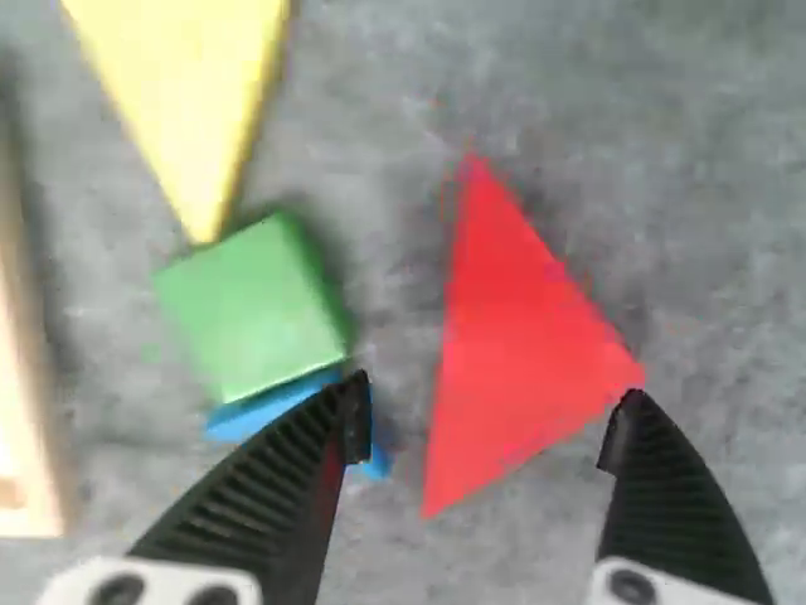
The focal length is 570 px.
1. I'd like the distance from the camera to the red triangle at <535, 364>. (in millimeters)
140mm from the camera.
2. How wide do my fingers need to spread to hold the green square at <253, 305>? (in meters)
It measures about 0.036m.
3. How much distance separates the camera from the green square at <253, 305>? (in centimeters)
The camera is 12.9cm from the green square at <253, 305>.
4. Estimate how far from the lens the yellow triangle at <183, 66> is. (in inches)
It's about 4.4in away.
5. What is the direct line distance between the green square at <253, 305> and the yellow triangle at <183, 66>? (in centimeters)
Straight line: 5.1cm.
